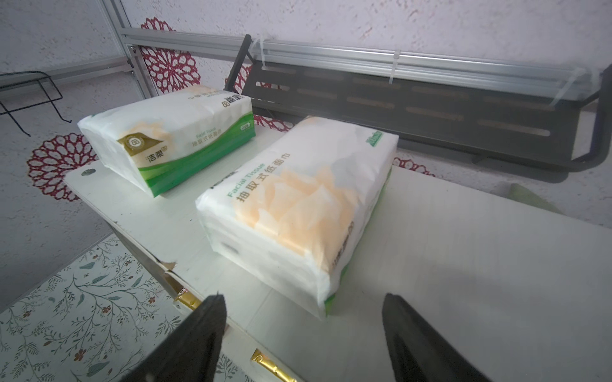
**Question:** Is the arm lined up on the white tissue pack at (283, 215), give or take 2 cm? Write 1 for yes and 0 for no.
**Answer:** 0

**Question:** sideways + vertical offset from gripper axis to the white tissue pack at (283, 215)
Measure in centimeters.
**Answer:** 1.0 cm left, 2.9 cm up

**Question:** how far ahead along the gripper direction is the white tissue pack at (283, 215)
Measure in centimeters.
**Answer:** 2.7 cm

